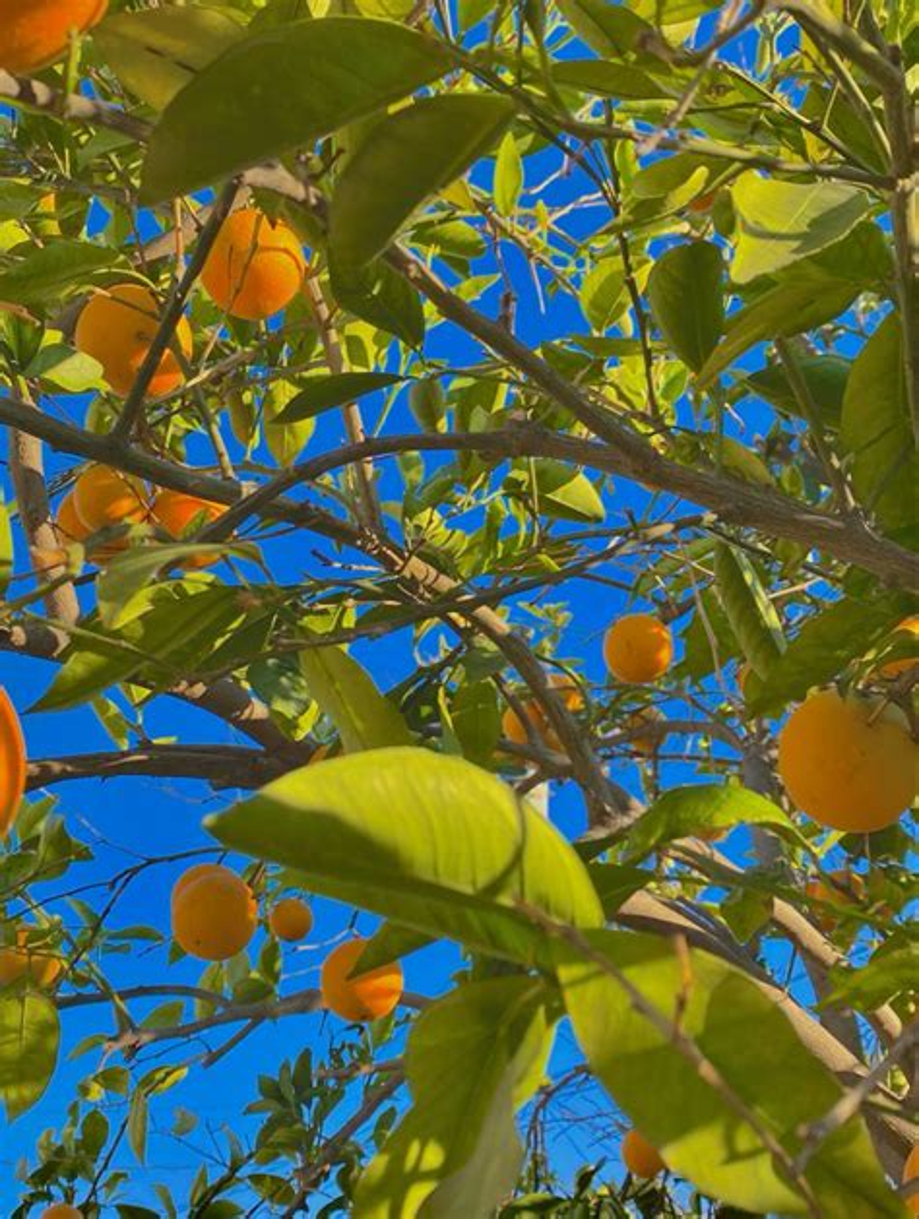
Q: i need the depth for the surface at (823, 218)
Answer in m.
A: 0.607 meters
Q: What's the z-distance of the green leaf @ (417, 845) from the camera? Answer in m.
A: 0.465 meters
Q: distance the surface at (26, 2) and the green leaf @ (417, 845)
Answer in m.
A: 0.271 meters
Q: Who is nearer to the camera, the surface at (26, 2) or the surface at (330, 776)?
A: the surface at (330, 776)
